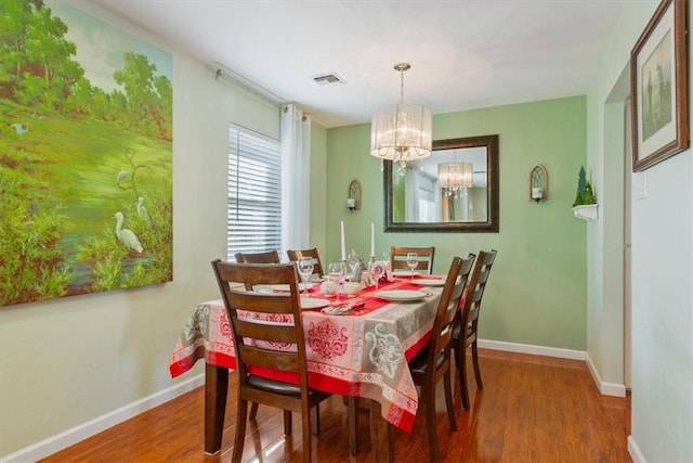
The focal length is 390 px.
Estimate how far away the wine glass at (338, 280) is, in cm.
230.8
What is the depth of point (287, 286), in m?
2.349
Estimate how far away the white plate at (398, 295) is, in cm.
201.6
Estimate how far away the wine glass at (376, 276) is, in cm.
247.3
